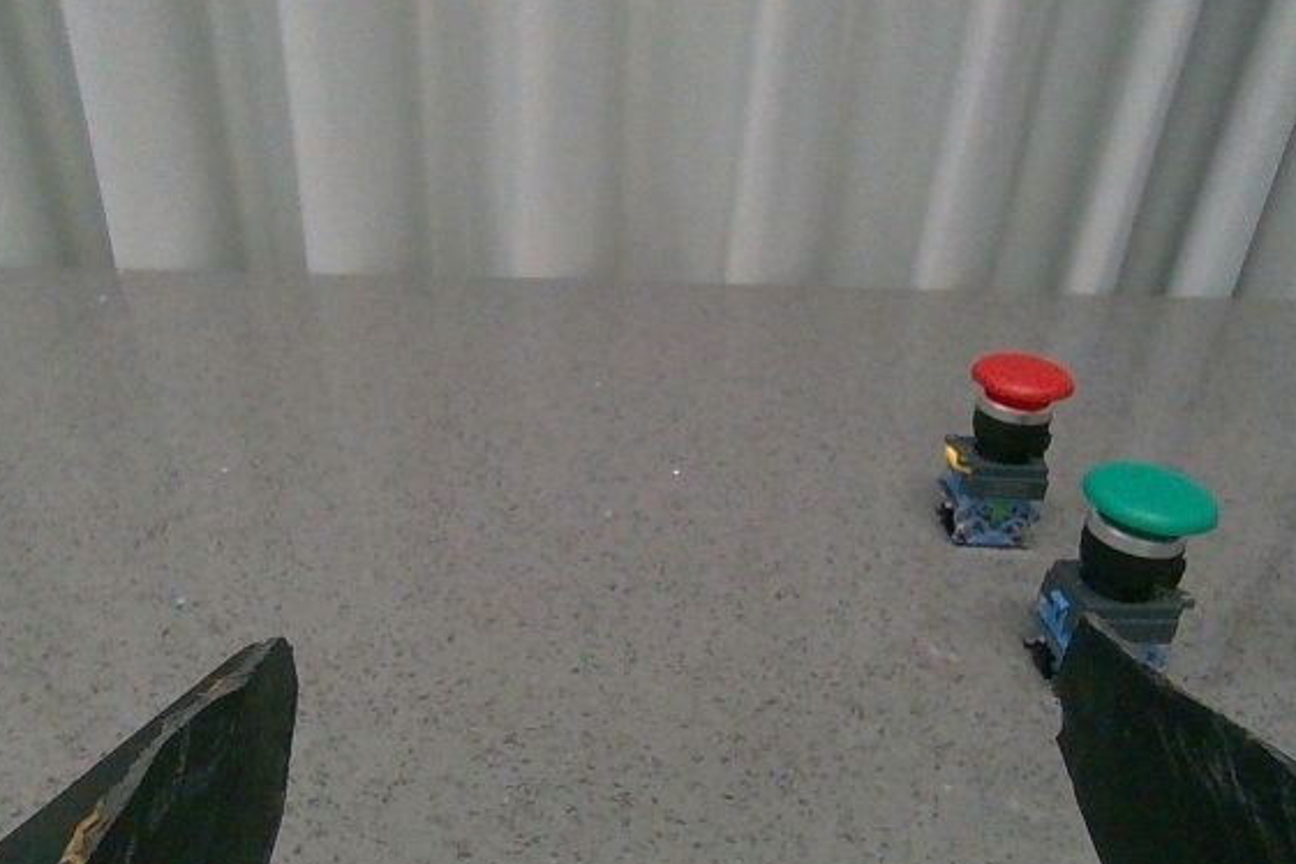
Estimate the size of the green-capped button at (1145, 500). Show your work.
Real span ≈ 3.6 cm
Edge pixels: (1089, 500), (1213, 500)
Span in the image = 1213 − 1089 = 124 px
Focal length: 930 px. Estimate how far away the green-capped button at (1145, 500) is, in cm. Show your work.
Distance from the camera = focal length × real span ÷ span in the image = 930 × 3.6 ÷ 124 = 27.0 cm
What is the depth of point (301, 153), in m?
0.654
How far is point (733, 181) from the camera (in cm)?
65.8
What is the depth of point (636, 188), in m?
0.674
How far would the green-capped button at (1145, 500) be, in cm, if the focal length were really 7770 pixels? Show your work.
Distance from the camera = focal length × real span ÷ span in the image = 7770 × 3.6 ÷ 124 = 225.6 cm
